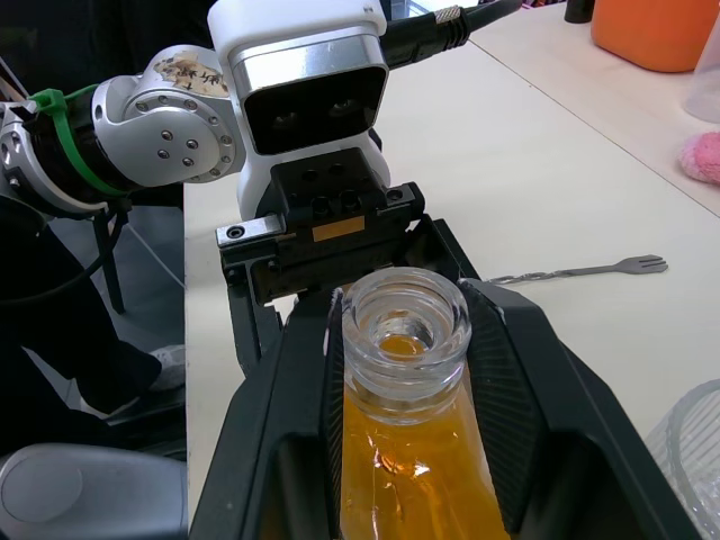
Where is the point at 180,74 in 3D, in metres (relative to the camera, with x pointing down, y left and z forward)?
(-0.089, 0.084, 0.203)

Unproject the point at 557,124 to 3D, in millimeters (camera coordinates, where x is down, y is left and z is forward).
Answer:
(-144, -199, 445)

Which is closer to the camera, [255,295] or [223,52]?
[223,52]

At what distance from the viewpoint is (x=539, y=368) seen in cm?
6.4

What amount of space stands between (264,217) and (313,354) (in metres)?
0.088

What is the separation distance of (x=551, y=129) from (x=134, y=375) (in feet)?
3.068

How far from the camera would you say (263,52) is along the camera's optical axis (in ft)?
0.336

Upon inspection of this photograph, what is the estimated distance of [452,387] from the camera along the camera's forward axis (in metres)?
0.095

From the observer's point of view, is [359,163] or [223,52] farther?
[359,163]

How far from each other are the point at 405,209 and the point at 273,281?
51mm

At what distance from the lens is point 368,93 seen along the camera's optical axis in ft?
0.384

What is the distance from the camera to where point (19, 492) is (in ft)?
1.079

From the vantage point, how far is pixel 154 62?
21.1 centimetres

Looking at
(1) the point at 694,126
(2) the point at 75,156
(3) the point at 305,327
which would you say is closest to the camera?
(3) the point at 305,327

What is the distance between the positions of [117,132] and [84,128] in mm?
21

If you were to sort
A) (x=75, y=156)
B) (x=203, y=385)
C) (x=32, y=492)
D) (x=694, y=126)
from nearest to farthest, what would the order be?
(x=75, y=156), (x=203, y=385), (x=32, y=492), (x=694, y=126)

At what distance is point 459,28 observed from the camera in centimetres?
13.0

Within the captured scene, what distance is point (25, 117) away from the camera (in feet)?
0.701

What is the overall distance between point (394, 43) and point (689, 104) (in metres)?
0.447

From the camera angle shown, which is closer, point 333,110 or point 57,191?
point 333,110

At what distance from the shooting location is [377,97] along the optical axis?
12.0 centimetres

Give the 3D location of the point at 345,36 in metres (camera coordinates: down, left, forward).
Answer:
(-0.055, 0.004, 0.105)

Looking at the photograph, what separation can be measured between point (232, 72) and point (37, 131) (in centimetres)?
16.8
